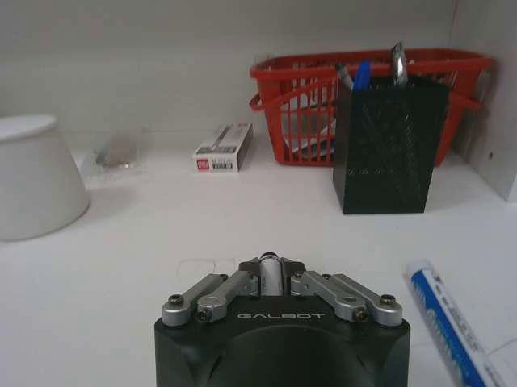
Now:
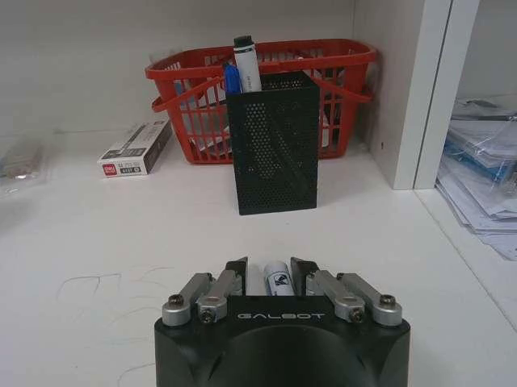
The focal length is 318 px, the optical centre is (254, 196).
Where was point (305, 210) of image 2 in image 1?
[412, 214]
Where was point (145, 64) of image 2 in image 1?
[234, 68]
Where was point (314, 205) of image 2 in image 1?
[422, 211]
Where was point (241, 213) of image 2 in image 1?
[345, 213]
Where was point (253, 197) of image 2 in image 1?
[360, 198]
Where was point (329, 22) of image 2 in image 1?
[425, 30]
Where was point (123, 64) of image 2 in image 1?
[213, 68]
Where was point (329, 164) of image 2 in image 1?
hidden
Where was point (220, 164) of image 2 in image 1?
[311, 166]
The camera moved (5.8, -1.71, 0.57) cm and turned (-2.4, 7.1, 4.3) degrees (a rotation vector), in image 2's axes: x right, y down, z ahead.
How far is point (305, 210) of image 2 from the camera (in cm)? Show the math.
Same point in image 1: (412, 214)
Lens distortion: small
Without the rotation = (412, 214) rotated by (2.4, -7.1, -4.3) degrees = (366, 190)
Parallax in x = 366 - 305 = 61 px
Pixels from centre = 366 - 254 = 112 px
Depth = (focal length * move right - pixels from centre * move ahead) / parallax = (318 * 5.8 - 112 * 0.57) / 61 = (1844.4 - 63.84) / 61 = 1780.56 / 61 = 29.2 cm
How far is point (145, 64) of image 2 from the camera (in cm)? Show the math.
Same point in image 1: (234, 68)
Lens distortion: small
Without the rotation = (234, 68) rotated by (2.4, -7.1, -4.3) degrees = (183, 53)
Parallax in x = 183 - 145 = 38 px
Pixels from centre = 183 - 254 = -71 px
Depth = (focal length * move right - pixels from centre * move ahead) / parallax = (318 * 5.8 - (-71) * 0.57) / 38 = (1844.4 - (-40.47)) / 38 = 1884.87 / 38 = 49.6 cm
